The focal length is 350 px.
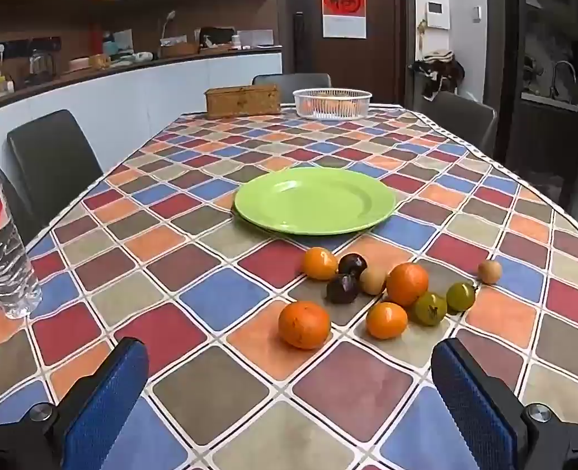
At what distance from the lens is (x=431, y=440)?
7.21 inches

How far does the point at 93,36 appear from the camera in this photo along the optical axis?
183.9 centimetres

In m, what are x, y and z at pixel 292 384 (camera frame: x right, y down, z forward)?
(0.003, 0.108, 0.234)

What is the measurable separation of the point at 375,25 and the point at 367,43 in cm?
16.5

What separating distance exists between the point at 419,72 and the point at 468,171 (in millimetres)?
1892

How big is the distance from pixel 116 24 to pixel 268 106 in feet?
5.954

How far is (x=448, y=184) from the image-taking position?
0.557 m

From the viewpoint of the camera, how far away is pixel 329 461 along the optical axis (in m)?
0.179

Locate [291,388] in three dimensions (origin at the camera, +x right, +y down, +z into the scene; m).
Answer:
(0.002, 0.110, 0.231)

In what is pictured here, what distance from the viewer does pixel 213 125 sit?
1018 millimetres

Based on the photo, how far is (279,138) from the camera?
82.0cm

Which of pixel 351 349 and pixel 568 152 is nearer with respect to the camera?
pixel 351 349

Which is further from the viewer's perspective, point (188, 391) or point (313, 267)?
point (313, 267)

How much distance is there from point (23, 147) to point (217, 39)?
1.601m

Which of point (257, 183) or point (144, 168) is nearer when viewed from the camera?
point (257, 183)

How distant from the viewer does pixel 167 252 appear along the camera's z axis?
1.289 ft

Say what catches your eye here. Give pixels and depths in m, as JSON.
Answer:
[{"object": "woven box", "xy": [242, 100], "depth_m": 1.090}, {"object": "bare green plate", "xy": [315, 201], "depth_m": 0.490}, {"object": "white basket", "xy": [332, 103], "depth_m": 0.989}]

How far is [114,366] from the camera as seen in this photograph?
0.284 feet
